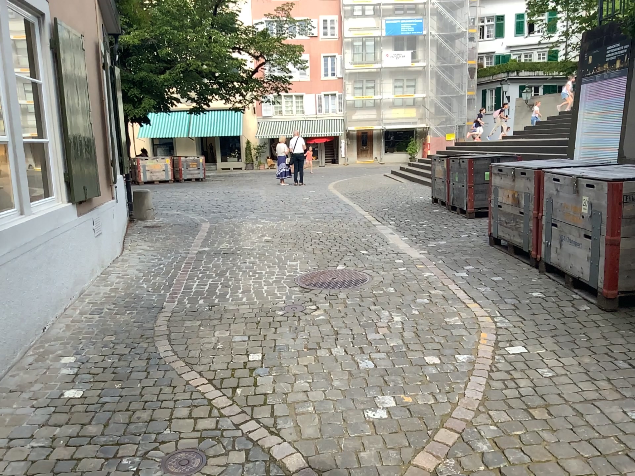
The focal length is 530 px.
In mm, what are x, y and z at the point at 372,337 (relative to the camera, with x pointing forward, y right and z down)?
(3568, 406, 671)

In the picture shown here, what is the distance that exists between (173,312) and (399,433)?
230cm

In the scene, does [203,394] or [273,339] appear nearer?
[203,394]

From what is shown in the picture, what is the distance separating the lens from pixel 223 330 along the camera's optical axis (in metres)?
3.79

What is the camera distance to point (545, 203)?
4.70m

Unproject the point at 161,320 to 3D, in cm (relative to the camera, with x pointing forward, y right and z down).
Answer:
(400, -115, 62)

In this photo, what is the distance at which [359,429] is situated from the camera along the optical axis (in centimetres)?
248

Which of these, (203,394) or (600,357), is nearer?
(203,394)

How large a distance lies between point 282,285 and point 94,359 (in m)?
1.93

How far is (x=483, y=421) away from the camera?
98.2 inches

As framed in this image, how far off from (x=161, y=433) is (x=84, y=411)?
484mm

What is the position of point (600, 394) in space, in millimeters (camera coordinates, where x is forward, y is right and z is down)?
(2689, 1471, 797)

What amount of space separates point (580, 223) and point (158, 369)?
3.24m

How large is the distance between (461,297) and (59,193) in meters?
3.42

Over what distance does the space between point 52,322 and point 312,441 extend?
2363 mm

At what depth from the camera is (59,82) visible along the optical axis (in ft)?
14.1

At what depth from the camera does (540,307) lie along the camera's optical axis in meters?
4.00

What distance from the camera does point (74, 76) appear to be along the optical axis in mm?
4617

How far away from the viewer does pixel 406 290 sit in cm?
457

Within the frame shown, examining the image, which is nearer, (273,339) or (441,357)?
(441,357)

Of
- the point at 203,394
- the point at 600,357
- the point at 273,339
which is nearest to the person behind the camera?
the point at 203,394

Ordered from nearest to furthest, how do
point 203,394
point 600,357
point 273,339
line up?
point 203,394 → point 600,357 → point 273,339

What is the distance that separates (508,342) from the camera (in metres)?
3.39
